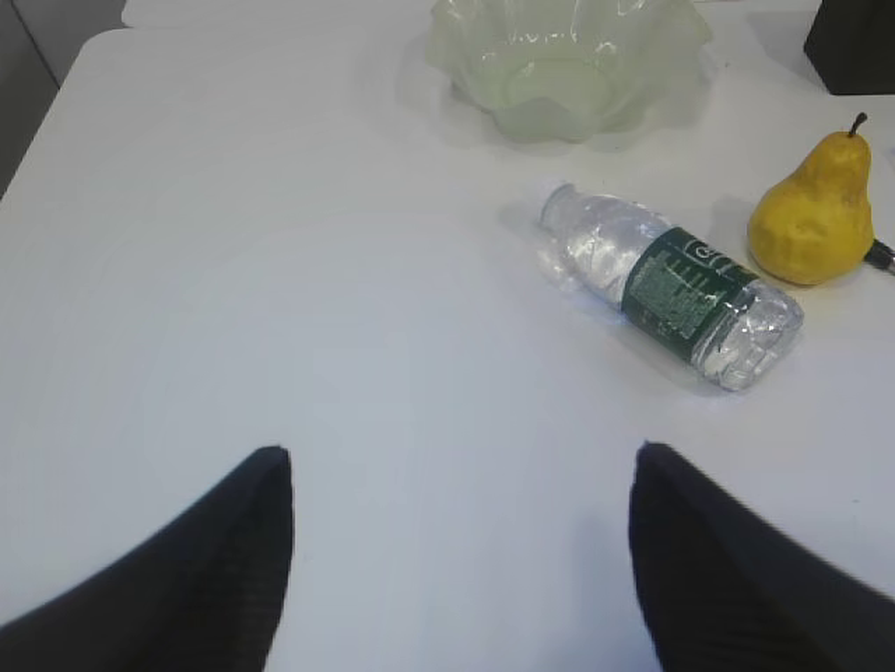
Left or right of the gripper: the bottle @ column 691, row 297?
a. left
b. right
b
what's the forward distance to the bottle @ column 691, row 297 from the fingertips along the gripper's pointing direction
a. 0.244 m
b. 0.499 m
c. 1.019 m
a
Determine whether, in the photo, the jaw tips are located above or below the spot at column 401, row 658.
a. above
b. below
a
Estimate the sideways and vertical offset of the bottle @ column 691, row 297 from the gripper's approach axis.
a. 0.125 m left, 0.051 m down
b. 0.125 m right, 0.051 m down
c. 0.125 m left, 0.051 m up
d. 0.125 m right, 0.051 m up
b
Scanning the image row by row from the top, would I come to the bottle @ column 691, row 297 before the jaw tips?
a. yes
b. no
a
